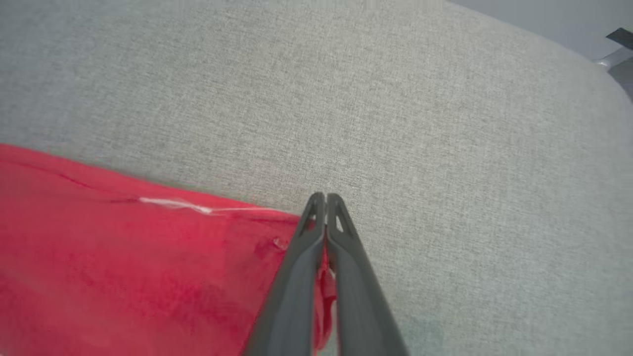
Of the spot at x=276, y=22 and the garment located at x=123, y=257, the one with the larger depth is the spot at x=276, y=22.
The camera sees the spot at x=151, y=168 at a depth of 134 millimetres.
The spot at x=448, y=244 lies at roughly 146 millimetres from the camera.
